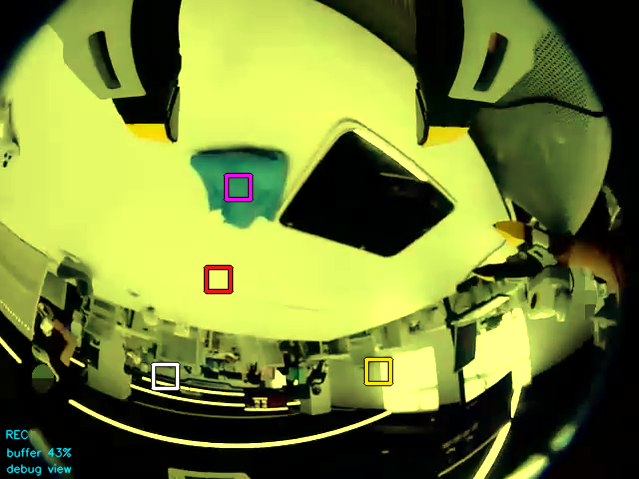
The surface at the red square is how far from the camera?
As far as I can tell, the surface at the red square is 17.0 inches from the camera.
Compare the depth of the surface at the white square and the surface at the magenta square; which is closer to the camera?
Between the surface at the magenta square and the surface at the white square, the nearer to the camera turns out to be the surface at the magenta square.
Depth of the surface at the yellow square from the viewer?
The camera is separated from the surface at the yellow square by 192.8 inches.
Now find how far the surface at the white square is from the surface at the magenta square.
Going straight from the surface at the magenta square to the surface at the white square covers 242.6 inches.
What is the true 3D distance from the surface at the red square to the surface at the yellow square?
Between the surface at the red square and the surface at the yellow square, the distance is 249.1 inches.
